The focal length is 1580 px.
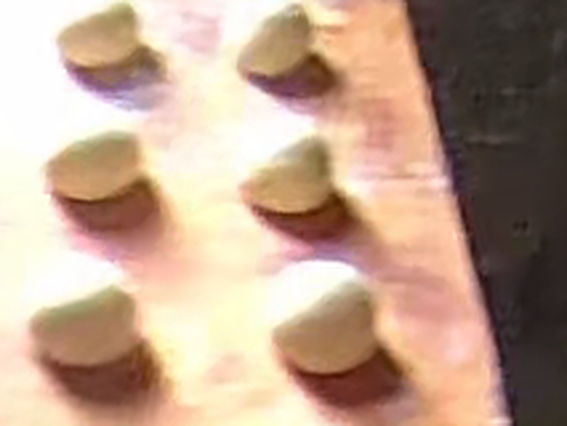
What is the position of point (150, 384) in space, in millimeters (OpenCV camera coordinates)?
(-38, 49, 457)

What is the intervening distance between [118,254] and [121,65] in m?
0.103

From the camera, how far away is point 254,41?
0.575 meters

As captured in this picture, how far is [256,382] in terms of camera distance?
1.506 ft

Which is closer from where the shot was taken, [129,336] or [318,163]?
[129,336]

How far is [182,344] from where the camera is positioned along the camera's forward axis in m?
0.467

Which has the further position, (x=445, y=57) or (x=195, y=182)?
(x=445, y=57)

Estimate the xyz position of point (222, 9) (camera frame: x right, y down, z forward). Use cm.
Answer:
(-2.3, -7.7, 59.8)

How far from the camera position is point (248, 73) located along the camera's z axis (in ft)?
1.876

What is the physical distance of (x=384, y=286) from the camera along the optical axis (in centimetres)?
48.4

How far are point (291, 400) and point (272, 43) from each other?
0.167m

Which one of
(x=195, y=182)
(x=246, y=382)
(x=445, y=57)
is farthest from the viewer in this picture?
(x=445, y=57)

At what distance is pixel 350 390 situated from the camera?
462 mm

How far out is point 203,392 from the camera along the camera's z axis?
45.8cm

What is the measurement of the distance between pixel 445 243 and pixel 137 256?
10.0cm

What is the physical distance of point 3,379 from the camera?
452 millimetres

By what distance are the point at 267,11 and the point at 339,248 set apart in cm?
12.4

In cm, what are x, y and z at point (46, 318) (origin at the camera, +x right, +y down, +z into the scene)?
(-6.9, 3.1, 45.9)

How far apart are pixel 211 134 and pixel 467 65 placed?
0.409 m

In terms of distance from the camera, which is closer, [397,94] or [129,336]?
[129,336]

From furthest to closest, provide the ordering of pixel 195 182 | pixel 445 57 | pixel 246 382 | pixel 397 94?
pixel 445 57
pixel 397 94
pixel 195 182
pixel 246 382

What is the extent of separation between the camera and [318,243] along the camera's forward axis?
1.647 feet

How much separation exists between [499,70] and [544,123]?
59 mm
